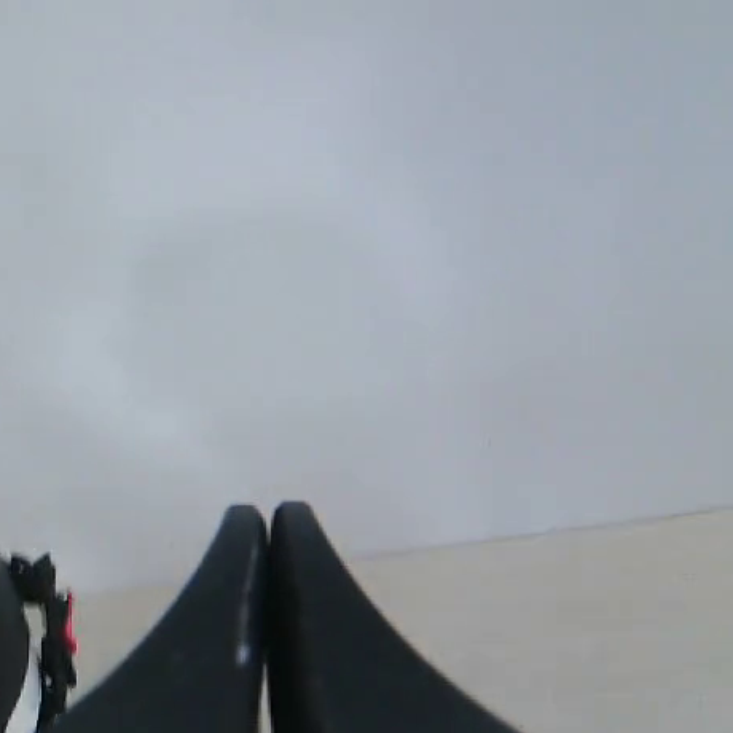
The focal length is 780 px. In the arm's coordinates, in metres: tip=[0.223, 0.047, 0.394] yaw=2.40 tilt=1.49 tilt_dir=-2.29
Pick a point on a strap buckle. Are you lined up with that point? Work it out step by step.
Strap buckle: pixel (51, 631)
Spot straight below the gripper: below the image
Offset right in the image ≈ -0.167 m
Offset up in the image ≈ 0.203 m
Image right, in the arm's axes = (cos(yaw), sin(yaw)) = (cos(2.40), sin(2.40)) = (-0.737, 0.675)
Image up, in the arm's axes = (-sin(yaw), cos(yaw)) = (-0.675, -0.737)
Move = offset right * image right + offset up * image up = -0.167 * (-0.737, 0.675) + 0.203 * (-0.675, -0.737) = (-0.014, -0.262) m
Goal = tip + move = (0.223, 0.047) + (-0.014, -0.262) = (0.209, -0.215) m
Length of the move = sqrt((-0.014)^2 + (-0.262)^2) = 0.262 m
Lined up (within 0.02 m)? 0.262 >= 0.02, so no
